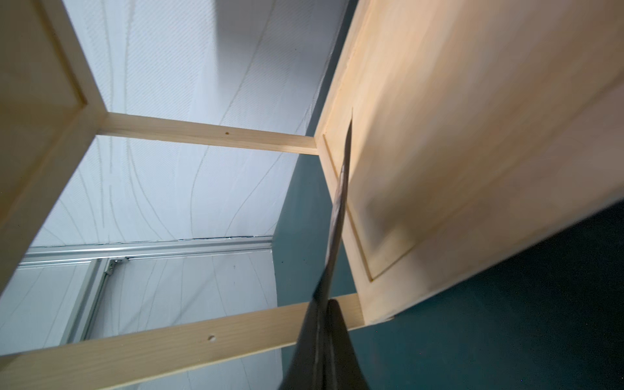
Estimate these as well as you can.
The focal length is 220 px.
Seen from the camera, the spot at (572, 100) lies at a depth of 2.4 in.
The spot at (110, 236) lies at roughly 19.9 in from the camera.
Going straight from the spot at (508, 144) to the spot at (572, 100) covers 0.7 in.
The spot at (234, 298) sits 22.0 in from the camera.
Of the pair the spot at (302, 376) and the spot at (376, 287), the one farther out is the spot at (376, 287).
